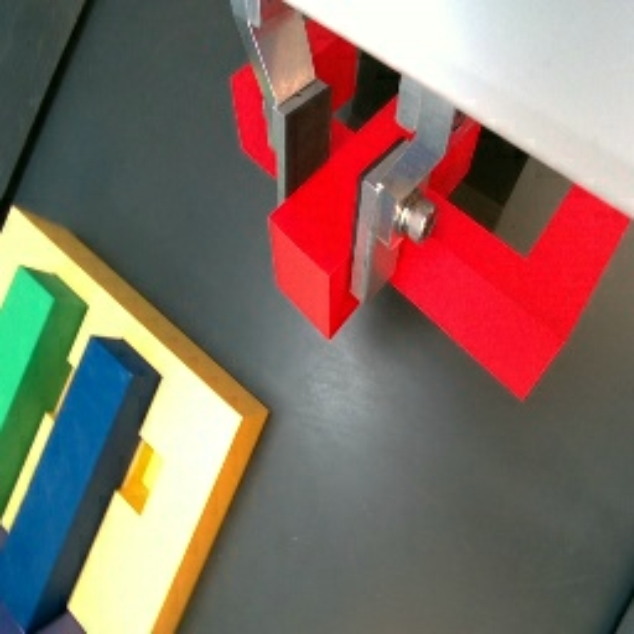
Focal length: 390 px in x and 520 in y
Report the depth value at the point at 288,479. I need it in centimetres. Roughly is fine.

28

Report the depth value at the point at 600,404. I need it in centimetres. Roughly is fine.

24

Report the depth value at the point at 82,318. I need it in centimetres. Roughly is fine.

28

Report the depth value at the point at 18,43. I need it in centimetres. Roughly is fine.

34

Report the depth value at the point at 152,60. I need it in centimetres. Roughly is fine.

35

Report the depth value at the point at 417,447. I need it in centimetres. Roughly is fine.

26

